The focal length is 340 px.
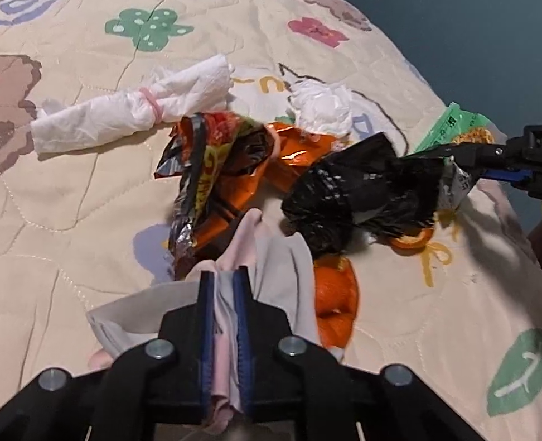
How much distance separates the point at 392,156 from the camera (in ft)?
0.583

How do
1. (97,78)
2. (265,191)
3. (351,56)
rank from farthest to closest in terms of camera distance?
1. (351,56)
2. (97,78)
3. (265,191)

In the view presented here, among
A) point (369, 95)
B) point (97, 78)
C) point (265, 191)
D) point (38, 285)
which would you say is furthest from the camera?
point (369, 95)

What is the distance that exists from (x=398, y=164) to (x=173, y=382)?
0.161 metres

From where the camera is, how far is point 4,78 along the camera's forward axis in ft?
0.693

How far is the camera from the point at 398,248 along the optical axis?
0.749 feet

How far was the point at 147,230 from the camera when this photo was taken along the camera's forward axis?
0.184 metres

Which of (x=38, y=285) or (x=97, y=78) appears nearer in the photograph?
(x=38, y=285)

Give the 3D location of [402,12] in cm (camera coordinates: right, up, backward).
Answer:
(51.6, 74.3, -103.2)

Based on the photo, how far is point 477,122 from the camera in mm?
235

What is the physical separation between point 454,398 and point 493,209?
0.203m

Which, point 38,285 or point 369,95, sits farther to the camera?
point 369,95

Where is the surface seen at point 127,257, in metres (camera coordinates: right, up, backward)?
(-0.075, -0.020, -0.170)

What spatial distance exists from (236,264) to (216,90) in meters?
0.154

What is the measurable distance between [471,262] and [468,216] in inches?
2.04

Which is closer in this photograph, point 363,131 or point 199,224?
point 199,224

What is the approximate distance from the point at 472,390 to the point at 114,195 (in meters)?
0.259

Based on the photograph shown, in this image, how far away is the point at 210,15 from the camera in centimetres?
35.9

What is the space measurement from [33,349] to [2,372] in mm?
20

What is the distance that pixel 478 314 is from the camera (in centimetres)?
21.1

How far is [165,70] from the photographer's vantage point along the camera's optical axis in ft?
0.863

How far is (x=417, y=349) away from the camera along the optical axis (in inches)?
7.21

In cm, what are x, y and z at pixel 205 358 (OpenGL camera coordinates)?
(-1.4, -3.3, -7.5)
